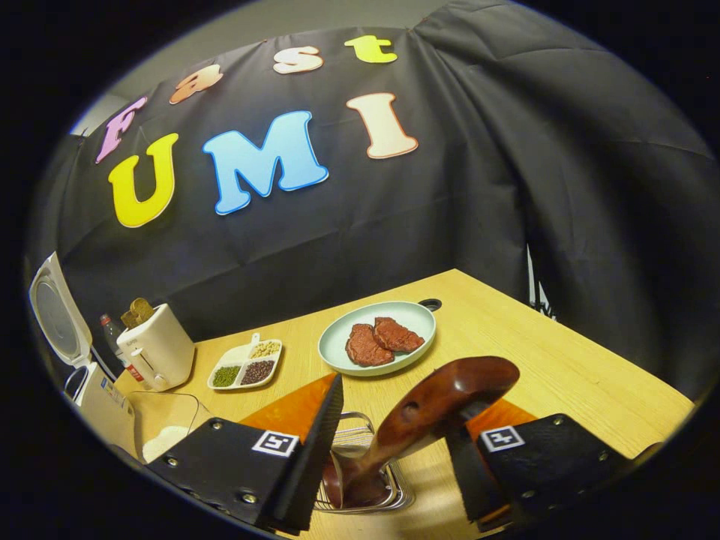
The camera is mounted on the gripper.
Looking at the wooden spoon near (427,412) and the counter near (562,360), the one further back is the counter.
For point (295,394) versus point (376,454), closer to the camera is point (376,454).
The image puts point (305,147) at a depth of 23.3 inches.
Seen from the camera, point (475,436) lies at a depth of 2.6 inches.
